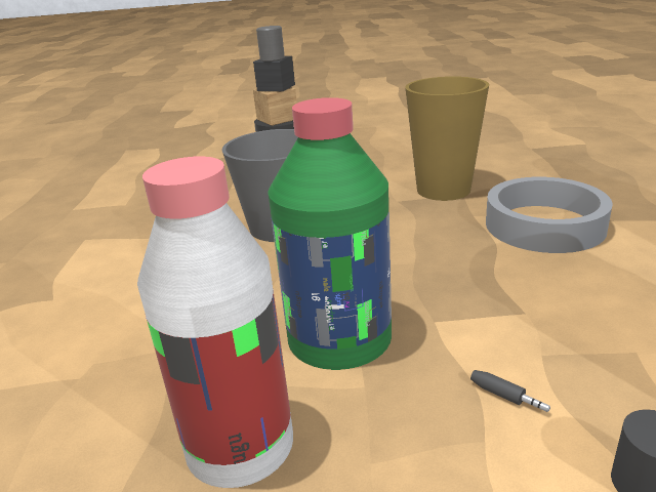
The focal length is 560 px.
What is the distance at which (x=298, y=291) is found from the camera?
29.9 centimetres

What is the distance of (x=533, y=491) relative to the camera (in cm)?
23.9

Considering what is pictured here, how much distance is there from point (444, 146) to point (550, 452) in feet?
0.943

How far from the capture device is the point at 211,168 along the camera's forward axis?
0.677ft

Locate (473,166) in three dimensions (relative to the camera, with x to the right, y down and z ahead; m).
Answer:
(0.131, -0.072, 0.502)

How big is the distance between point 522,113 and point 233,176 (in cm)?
46.0

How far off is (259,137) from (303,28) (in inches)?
52.72

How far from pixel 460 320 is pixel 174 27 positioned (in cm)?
193.9

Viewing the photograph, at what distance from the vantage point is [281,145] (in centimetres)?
48.7

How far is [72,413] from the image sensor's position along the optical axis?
11.83 inches

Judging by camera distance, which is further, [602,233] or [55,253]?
[55,253]

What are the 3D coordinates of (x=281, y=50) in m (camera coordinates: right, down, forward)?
(-0.049, -0.205, 0.584)

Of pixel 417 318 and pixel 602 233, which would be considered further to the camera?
pixel 602 233

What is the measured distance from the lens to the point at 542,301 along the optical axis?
14.16 inches

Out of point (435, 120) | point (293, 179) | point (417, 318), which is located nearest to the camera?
point (293, 179)

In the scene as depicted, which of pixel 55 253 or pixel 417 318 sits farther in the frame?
pixel 55 253

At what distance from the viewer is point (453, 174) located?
1.620ft

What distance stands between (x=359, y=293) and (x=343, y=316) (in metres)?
0.015

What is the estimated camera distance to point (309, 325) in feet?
1.004

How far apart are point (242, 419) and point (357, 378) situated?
9.1 cm

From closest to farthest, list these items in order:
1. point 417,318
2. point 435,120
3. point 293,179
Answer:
point 293,179 → point 417,318 → point 435,120

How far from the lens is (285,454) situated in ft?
0.860

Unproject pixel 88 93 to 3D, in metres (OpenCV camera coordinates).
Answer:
(-0.454, -0.289, 1.054)
